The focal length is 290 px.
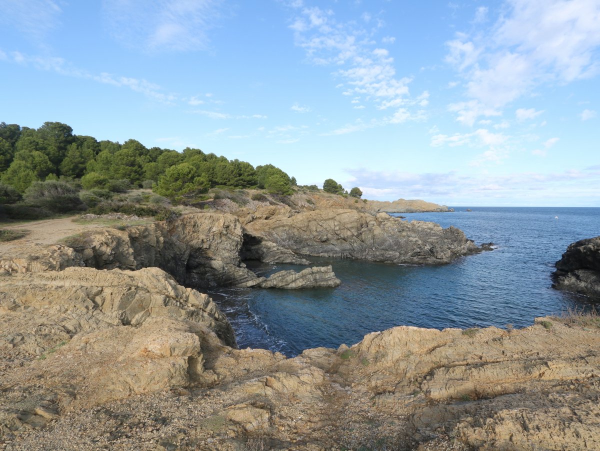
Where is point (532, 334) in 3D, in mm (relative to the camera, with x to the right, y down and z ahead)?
(9238, 4336, 11648)

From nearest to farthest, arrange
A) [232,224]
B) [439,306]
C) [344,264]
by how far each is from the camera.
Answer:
1. [439,306]
2. [232,224]
3. [344,264]

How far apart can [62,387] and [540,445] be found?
13.1 m

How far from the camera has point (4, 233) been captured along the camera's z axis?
21.5 m

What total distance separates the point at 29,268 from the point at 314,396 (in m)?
16.7

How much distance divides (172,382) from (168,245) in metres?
27.3

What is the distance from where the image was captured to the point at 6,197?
33.3 meters

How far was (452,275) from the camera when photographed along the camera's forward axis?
4531 cm

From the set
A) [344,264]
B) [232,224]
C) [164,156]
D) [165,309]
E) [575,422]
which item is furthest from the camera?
[164,156]

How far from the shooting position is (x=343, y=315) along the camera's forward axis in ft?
99.0

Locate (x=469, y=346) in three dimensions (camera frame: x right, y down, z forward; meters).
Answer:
(6.72, 4.80, 11.62)

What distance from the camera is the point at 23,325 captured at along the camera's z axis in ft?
39.5

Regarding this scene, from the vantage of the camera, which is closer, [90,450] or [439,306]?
[90,450]

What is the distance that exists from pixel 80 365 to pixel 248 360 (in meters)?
6.12

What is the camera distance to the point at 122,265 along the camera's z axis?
2425 cm

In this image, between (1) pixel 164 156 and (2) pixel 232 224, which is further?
(1) pixel 164 156

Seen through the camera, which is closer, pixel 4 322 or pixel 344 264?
pixel 4 322

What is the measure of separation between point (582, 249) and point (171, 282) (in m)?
49.8

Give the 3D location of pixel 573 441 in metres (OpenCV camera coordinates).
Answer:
(5.81, 4.59, 6.24)

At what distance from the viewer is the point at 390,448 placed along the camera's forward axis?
752cm

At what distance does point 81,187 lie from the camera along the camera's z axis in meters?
47.7

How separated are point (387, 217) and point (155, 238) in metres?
46.8

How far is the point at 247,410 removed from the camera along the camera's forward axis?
869 cm
